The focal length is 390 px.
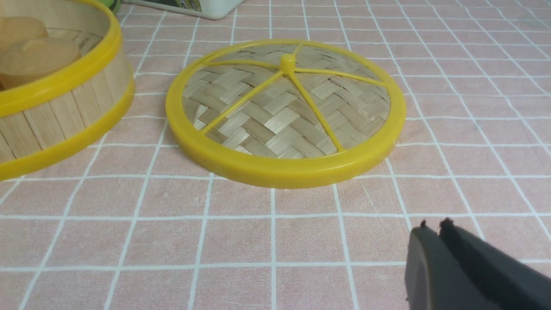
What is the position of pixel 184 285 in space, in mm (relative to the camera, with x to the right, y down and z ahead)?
(-61, 76, 240)

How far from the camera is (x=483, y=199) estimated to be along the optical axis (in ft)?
0.970

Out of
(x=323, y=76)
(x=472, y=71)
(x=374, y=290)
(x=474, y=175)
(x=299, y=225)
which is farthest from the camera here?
(x=472, y=71)

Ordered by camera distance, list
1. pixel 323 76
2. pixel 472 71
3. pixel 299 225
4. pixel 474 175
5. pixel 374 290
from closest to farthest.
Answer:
pixel 374 290 → pixel 299 225 → pixel 474 175 → pixel 323 76 → pixel 472 71

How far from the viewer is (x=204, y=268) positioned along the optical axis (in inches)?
9.78

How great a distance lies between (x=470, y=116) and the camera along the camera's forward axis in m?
0.374

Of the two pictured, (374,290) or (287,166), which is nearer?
(374,290)

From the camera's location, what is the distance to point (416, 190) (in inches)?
11.84

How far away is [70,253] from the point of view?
255 millimetres

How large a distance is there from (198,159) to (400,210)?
0.527 feet

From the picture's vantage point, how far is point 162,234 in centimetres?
26.7

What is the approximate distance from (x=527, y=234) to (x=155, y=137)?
299 mm

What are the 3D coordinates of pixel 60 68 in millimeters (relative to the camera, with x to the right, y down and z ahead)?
(-169, -71, 297)

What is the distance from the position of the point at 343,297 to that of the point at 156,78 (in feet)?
0.988

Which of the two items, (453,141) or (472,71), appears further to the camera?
(472,71)

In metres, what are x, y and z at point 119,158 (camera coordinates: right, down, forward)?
(-0.134, -0.003, 0.322)

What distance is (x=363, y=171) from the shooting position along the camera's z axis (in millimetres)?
310

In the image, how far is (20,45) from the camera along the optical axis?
0.303 meters

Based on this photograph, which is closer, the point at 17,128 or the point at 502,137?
the point at 17,128

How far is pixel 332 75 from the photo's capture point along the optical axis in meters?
0.361

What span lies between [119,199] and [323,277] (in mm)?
159

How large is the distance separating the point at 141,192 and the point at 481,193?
0.258m

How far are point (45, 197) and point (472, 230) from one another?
30.8cm
